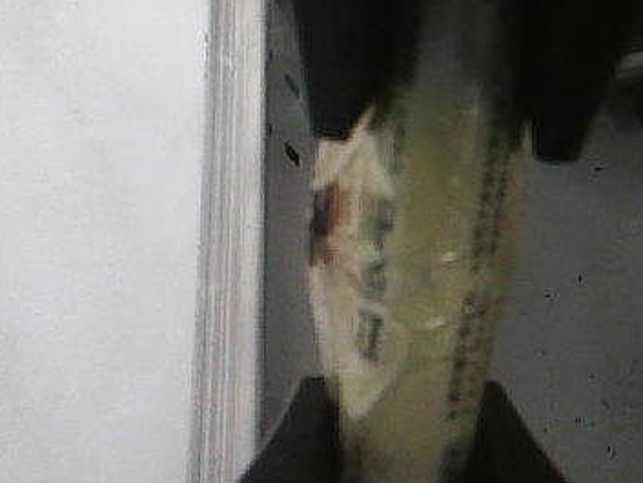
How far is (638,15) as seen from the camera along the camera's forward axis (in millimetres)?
76

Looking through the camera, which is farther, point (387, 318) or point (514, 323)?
point (514, 323)

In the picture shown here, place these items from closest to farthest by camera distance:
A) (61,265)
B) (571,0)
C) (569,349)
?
(571,0)
(61,265)
(569,349)

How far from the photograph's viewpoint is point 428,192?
0.087 meters

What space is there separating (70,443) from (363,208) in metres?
0.160

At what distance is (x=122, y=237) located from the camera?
24.8 cm

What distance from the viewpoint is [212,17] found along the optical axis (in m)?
0.281

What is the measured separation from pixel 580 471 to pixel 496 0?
98.4cm

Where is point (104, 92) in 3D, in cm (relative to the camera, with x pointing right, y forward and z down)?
(-6.0, 25.7, -4.2)

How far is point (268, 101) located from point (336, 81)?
200mm

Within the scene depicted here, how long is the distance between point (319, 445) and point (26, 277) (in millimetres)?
156

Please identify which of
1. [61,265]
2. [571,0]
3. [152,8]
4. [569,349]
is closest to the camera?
[571,0]

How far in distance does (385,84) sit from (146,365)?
17.2 centimetres

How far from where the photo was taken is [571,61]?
8.1 centimetres

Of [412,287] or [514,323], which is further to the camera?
[514,323]

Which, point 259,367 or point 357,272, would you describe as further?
point 259,367

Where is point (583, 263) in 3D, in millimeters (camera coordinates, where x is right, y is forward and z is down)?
(314, 1058, 27)

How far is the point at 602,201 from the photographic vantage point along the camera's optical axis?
1.076 metres

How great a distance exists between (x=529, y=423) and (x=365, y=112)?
3.241 ft

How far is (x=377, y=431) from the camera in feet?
0.315

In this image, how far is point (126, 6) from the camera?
26.7cm

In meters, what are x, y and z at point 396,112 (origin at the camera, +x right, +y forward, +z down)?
(0.007, 0.086, -0.012)

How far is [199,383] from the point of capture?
25.0 centimetres
